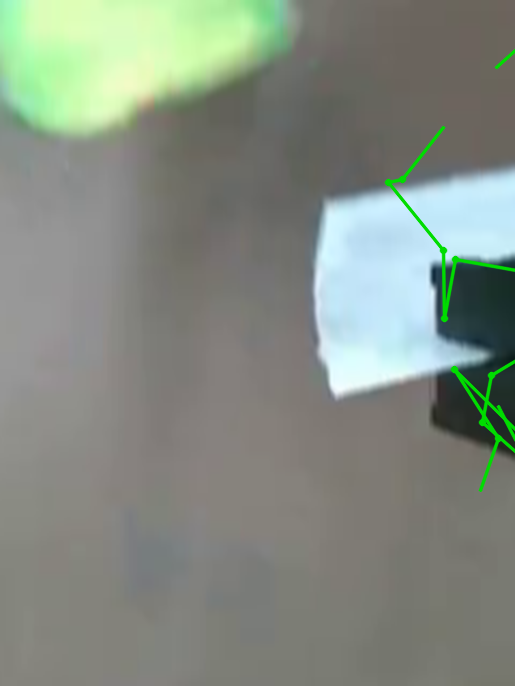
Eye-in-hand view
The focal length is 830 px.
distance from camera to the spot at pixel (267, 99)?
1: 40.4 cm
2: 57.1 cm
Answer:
1
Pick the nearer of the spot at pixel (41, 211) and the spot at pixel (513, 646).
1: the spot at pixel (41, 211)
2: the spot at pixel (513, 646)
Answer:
1
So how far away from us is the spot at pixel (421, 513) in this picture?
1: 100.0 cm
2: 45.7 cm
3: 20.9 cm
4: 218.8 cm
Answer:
2
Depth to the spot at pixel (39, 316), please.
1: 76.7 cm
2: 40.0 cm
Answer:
2
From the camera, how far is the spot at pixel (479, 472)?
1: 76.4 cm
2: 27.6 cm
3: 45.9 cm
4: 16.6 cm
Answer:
3
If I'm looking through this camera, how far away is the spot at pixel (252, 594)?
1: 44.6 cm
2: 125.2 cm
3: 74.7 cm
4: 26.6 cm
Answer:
1
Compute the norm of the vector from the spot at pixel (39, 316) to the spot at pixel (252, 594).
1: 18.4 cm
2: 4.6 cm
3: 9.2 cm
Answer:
1
